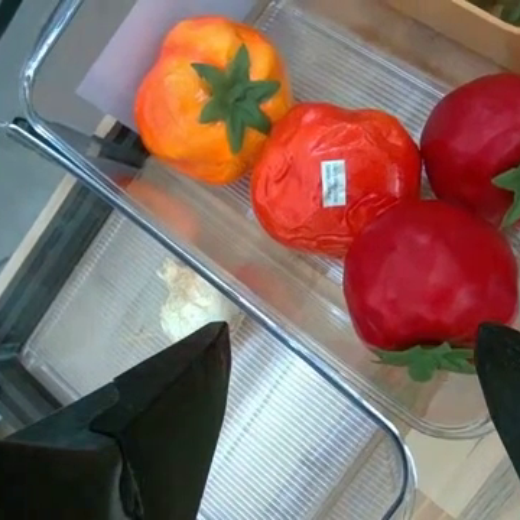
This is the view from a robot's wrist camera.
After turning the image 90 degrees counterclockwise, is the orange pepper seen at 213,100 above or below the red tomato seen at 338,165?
below
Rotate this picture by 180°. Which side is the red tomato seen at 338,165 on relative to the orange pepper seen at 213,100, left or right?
left
